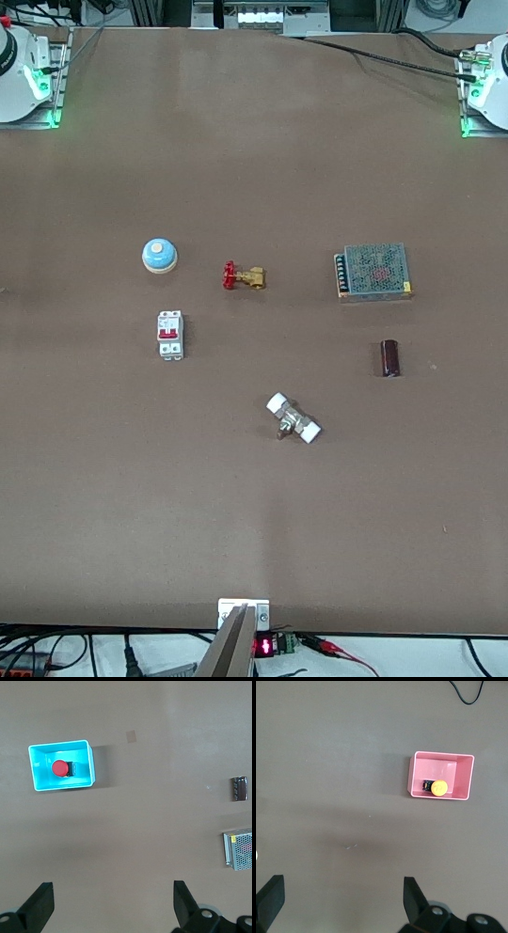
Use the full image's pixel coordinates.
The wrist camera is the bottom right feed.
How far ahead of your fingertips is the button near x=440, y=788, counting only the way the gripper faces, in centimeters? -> 32.2
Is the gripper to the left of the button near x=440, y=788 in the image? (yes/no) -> yes
